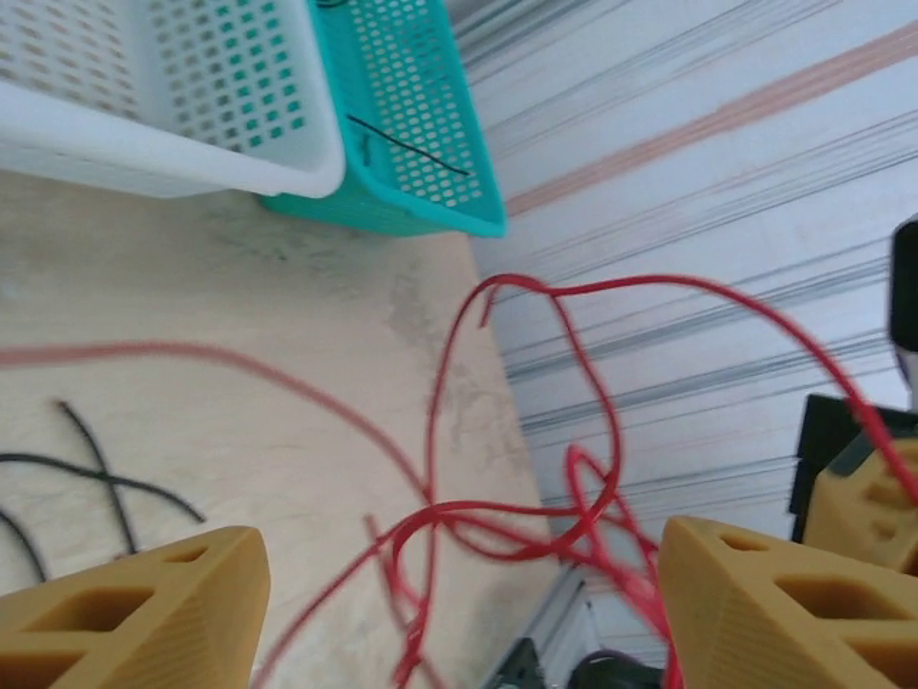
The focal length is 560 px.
Find the offset of the white basket at column 141, row 96 from the fingertip point, expressed in the gripper frame. Use millimeters. A rough figure will do. Answer: left: 189, up: 58, forward: 289
